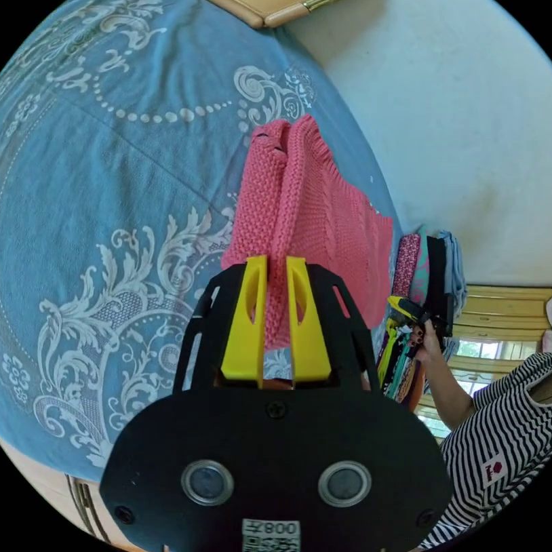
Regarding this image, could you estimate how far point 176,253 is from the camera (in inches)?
8.92

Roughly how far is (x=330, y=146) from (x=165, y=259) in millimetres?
508

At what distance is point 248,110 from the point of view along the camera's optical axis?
0.267 m

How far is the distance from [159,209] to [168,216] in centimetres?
1.5

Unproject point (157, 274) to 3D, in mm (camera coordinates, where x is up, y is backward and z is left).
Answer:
(1, -211, 148)

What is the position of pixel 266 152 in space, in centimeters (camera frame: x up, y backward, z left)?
(18.4, -24.9, 1.5)

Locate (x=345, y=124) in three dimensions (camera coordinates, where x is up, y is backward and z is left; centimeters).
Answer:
(53.1, -51.3, -24.8)

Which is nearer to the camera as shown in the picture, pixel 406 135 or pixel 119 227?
pixel 119 227

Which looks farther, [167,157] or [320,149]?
[320,149]

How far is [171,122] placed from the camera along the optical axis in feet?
0.611

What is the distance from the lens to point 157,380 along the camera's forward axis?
0.696 ft

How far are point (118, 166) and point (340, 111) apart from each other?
2.280 ft

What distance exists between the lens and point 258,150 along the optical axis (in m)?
0.250

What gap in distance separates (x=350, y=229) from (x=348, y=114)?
1.687ft

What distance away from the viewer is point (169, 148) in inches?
7.66

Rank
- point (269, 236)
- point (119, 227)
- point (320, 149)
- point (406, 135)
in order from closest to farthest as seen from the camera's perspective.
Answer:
point (119, 227) < point (269, 236) < point (320, 149) < point (406, 135)

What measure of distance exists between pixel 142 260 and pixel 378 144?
3.192 ft

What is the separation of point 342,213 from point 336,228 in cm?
5.9

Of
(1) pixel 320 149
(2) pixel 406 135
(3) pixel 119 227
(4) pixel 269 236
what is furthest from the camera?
(2) pixel 406 135

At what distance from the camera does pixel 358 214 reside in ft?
1.628

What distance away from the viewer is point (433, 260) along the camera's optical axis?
0.919 meters

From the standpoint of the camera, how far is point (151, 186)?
19.0cm

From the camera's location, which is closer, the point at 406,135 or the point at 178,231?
the point at 178,231
